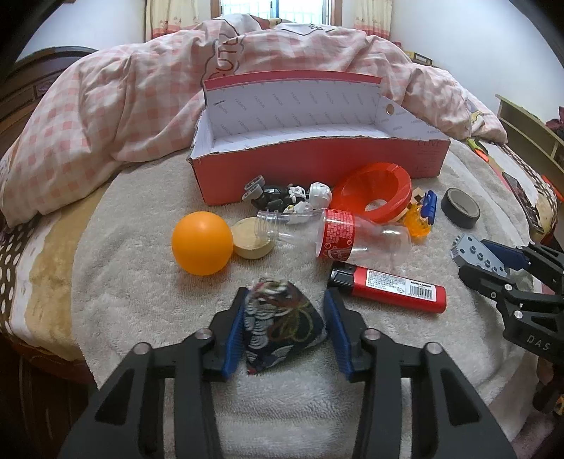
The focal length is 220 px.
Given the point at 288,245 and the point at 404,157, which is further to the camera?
the point at 404,157

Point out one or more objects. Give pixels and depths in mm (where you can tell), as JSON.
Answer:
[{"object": "red funnel", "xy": [374, 191], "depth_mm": 182}, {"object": "orange ball", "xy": [202, 243], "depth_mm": 113}, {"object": "wooden disc", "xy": [253, 238], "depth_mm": 140}, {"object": "clear bottle", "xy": [335, 235]}, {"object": "checked quilt", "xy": [141, 88], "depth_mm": 193}, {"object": "dark patterned cloth pouch", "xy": [284, 323], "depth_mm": 87}]

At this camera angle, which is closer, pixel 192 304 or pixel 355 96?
pixel 192 304

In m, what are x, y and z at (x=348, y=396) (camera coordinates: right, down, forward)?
(0.031, 0.080, 0.084)

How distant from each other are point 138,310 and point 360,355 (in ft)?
0.44

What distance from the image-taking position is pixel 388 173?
0.529 feet

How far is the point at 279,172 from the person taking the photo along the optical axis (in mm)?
172

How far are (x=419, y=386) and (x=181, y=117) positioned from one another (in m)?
0.35

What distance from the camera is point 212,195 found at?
0.565 feet

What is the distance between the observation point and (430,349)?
0.06m

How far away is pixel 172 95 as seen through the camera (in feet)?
0.73

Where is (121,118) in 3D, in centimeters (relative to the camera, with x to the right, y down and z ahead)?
(-23.7, -16.9, 20.6)

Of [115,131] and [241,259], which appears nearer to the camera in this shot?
[241,259]

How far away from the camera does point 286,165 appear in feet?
0.55

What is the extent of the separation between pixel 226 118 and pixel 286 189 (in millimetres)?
185

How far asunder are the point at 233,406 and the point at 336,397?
0.169ft

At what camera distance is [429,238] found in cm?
15.5

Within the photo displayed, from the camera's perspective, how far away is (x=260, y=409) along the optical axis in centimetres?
8.1
